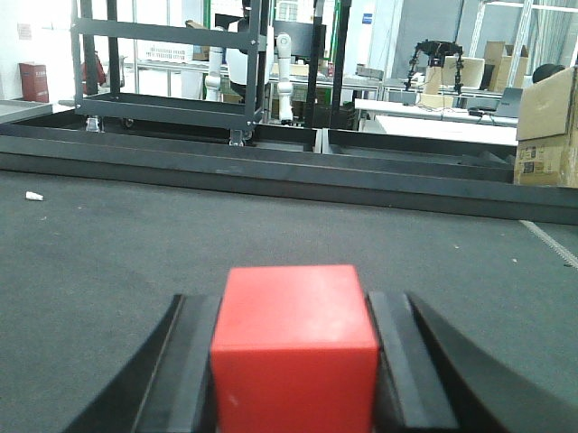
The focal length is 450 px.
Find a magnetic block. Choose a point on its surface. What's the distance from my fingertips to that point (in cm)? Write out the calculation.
Where the fingertips would meet: at (289, 312), depth ≈ 12.0 cm
Magnetic block: at (295, 356), depth ≈ 8.8 cm
Ahead = object depth - fingertip depth = 8.8 - 12.0 = -3.2 cm
Right of the fingertips ≈ 0.1 cm
Down from the fingertips ≈ 0.1 cm
Straight-line distance = √(ahead² + right² + down²) = √((-3.2)² + 0.1² + 0.1²) = 3.2 cm
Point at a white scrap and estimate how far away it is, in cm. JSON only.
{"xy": [33, 196], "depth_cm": 87.9}
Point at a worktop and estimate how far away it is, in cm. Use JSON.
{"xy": [452, 244], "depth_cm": 82.5}
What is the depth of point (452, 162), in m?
1.73
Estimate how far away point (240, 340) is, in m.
0.09
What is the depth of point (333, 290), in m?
0.10
